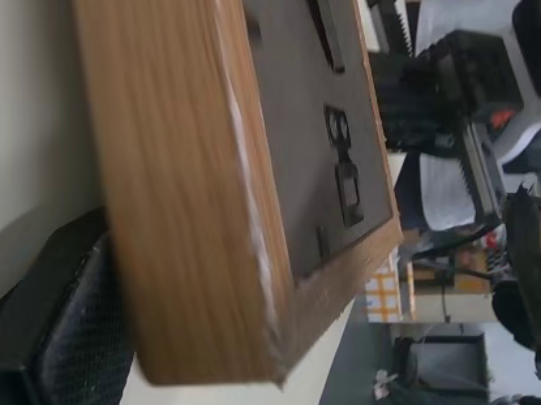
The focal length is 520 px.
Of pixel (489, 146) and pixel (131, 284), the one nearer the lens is pixel (131, 284).
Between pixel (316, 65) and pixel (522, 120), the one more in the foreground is pixel (316, 65).
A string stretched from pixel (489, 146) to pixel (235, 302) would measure 181 mm.
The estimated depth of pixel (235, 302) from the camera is 70 mm.
